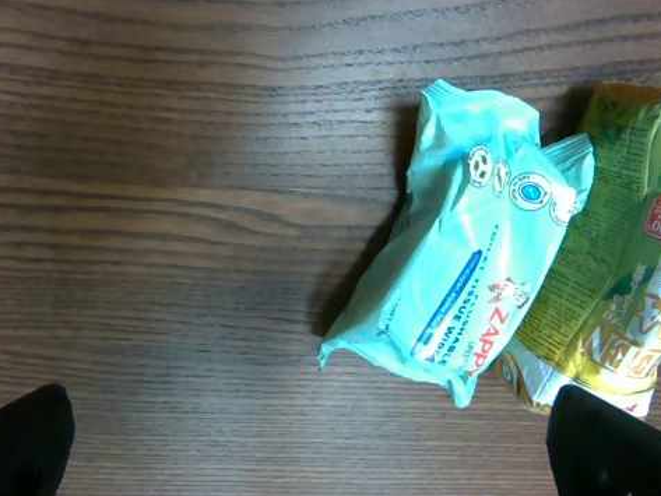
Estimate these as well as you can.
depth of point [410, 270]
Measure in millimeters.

Roughly 170 millimeters from the viewpoint.

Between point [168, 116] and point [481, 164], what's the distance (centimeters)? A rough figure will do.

Straight line: 12 centimeters.

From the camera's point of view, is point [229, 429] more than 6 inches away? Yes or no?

Yes

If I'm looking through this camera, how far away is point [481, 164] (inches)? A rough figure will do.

Close to 6 inches.

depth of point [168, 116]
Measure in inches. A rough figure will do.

I'd say 7 inches.

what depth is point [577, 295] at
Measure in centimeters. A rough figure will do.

Depth: 18 centimeters.

